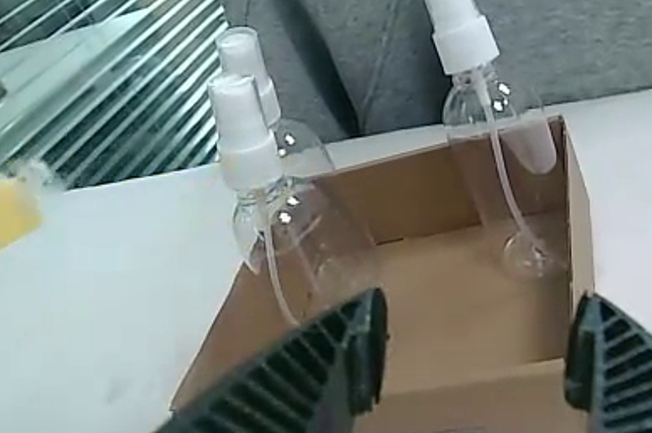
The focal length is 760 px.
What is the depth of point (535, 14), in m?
0.479
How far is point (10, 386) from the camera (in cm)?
46.7
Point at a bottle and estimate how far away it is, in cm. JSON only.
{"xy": [508, 156], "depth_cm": 34.6}
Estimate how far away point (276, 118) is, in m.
0.324
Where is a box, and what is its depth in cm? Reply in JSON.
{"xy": [471, 406], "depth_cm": 26.6}
